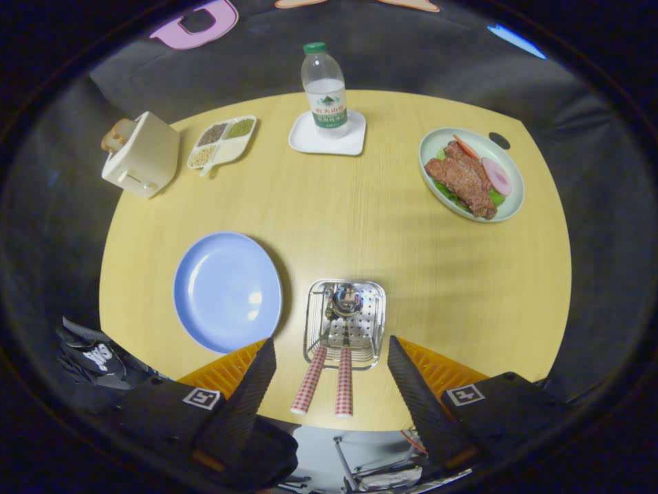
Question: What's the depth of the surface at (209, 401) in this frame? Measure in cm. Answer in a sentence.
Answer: The surface at (209, 401) has a depth from the camera of 6.0 cm.

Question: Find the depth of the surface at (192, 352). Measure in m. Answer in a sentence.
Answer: Measured from the camera, the surface at (192, 352) is 0.329 m away.

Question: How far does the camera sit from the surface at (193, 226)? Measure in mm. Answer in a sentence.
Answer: From the viewpoint of this photo, the surface at (193, 226) is 378 mm away.

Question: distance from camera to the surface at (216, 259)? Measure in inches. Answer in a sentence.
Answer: The range from the camera to the surface at (216, 259) is 13.6 in.

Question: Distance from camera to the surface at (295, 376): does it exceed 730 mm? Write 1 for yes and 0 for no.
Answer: 0

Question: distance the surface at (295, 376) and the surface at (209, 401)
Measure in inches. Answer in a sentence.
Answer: A string stretched from the surface at (295, 376) to the surface at (209, 401) would measure 11.2 in.

